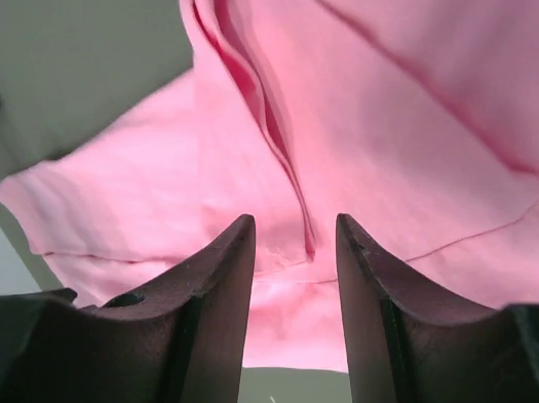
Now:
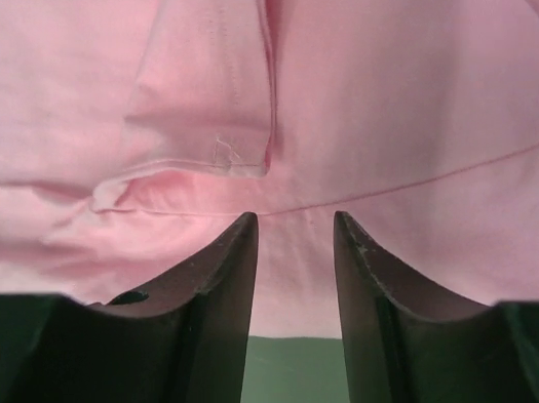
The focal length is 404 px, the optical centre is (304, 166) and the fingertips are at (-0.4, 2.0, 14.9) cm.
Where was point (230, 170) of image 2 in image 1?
[282, 271]
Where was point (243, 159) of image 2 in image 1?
[292, 261]
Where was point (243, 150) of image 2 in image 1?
[289, 254]
